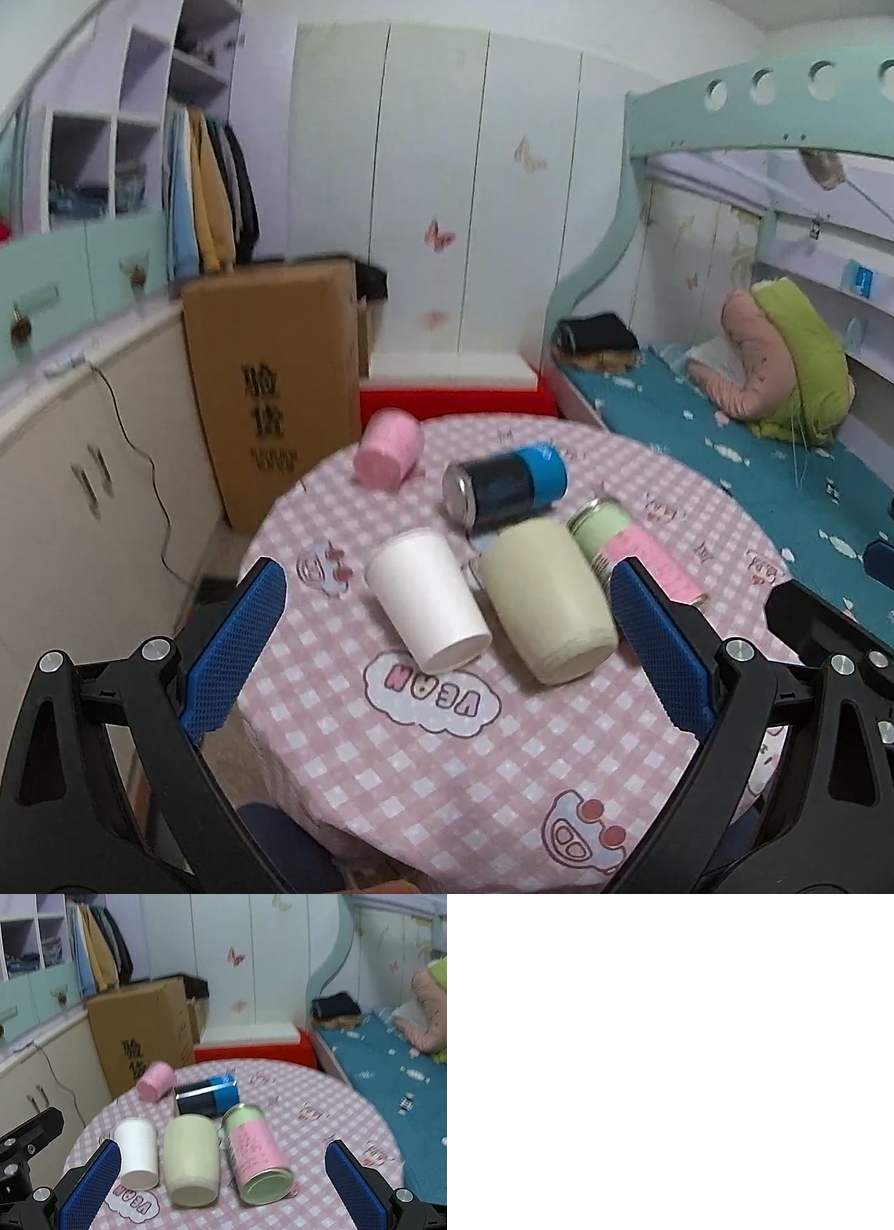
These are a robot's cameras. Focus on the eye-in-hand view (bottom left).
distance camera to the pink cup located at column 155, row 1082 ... 502 mm
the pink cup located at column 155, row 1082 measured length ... 94 mm
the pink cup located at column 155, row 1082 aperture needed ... 65 mm
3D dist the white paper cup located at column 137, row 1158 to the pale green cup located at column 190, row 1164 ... 85 mm
